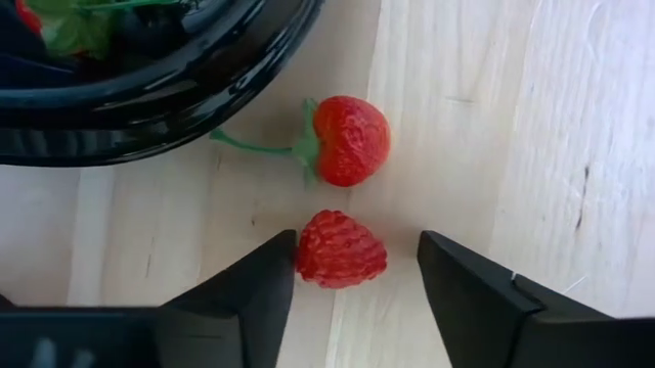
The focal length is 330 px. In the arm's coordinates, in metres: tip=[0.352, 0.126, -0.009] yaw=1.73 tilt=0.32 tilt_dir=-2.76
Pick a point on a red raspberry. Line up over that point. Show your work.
Red raspberry: pixel (342, 254)
Going straight down, the gripper lands at: (361, 244)
Gap right in the image ≈ -0.006 m
Gap up in the image ≈ 0.002 m
Image right, in the arm's axes = (cos(yaw), sin(yaw)) = (cos(1.73), sin(1.73)) = (-0.159, 0.987)
Image up, in the arm's axes = (-sin(yaw), cos(yaw)) = (-0.987, -0.159)
Move = gap right · image right + gap up · image up = -0.006 · (-0.159, 0.987) + 0.002 · (-0.987, -0.159) = (-0.001, -0.006) m
Goal = tip + move = (0.352, 0.126) + (-0.001, -0.006) = (0.351, 0.120) m
Length of the move = √((-0.001)² + (-0.006)²) = 0.006 m
Already lined up (within 0.02 m)? 0.006 < 0.02, so yes
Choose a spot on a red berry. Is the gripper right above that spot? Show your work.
Red berry: pixel (351, 126)
Going straight down, the gripper lands at: (361, 244)
Gap right in the image ≈ -0.003 m
Gap up in the image ≈ 0.037 m
Image right, in the arm's axes = (cos(yaw), sin(yaw)) = (cos(1.73), sin(1.73)) = (-0.159, 0.987)
Image up, in the arm's axes = (-sin(yaw), cos(yaw)) = (-0.987, -0.159)
Move = gap right · image right + gap up · image up = -0.003 · (-0.159, 0.987) + 0.037 · (-0.987, -0.159) = (-0.036, -0.009) m
Goal = tip + move = (0.352, 0.126) + (-0.036, -0.009) = (0.316, 0.117) m
Length of the move = √((-0.036)² + (-0.009)²) = 0.037 m
Lined up (within 0.02 m)? 0.037 ≥ 0.02, so no
